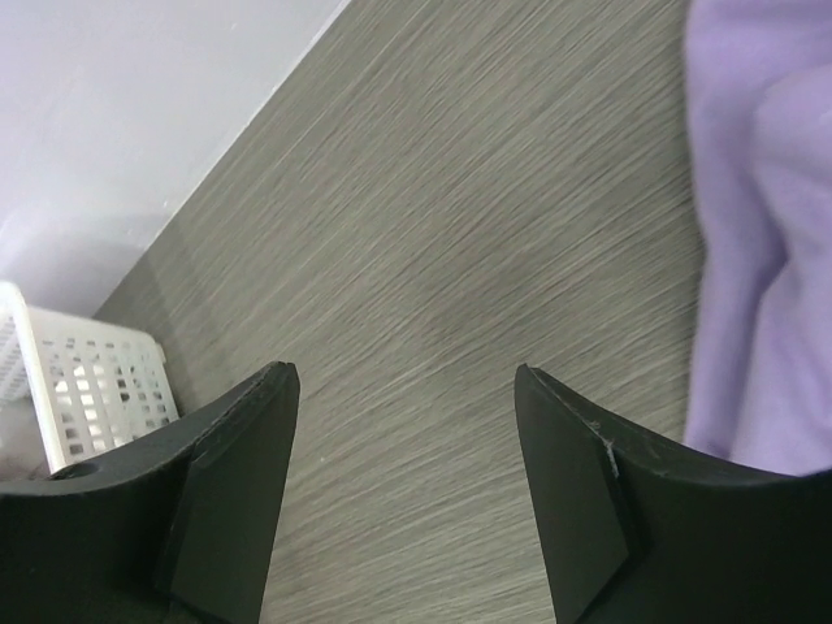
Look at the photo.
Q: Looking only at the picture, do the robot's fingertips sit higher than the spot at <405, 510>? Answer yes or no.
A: yes
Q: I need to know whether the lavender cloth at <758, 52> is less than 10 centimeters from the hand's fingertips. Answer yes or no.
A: no
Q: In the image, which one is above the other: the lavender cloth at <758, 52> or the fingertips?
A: the lavender cloth at <758, 52>
